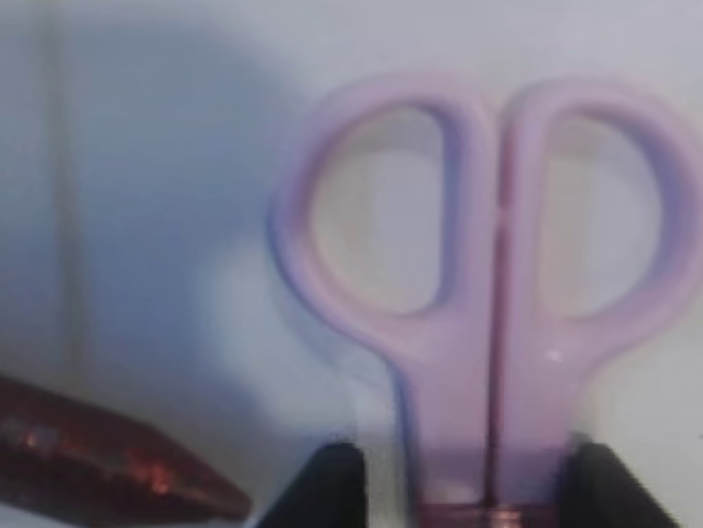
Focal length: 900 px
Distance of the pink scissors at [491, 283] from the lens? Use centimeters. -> around 10.1 cm
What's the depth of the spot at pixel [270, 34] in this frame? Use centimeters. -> around 9.8 cm
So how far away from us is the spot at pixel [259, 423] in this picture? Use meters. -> around 0.111 m
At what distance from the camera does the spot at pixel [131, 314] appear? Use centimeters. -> around 10.7 cm
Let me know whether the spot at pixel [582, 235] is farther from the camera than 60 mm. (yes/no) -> yes
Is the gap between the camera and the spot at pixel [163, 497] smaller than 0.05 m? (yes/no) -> no
